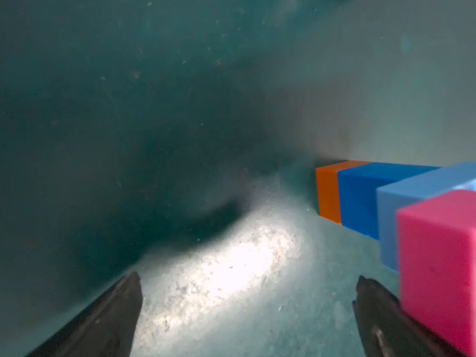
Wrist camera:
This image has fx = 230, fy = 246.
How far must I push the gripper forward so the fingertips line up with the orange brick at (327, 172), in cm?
5.7
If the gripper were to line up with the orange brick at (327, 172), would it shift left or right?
right
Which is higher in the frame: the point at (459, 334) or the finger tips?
the finger tips
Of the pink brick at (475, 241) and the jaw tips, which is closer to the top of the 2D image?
the pink brick at (475, 241)
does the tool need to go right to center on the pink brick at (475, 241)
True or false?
true
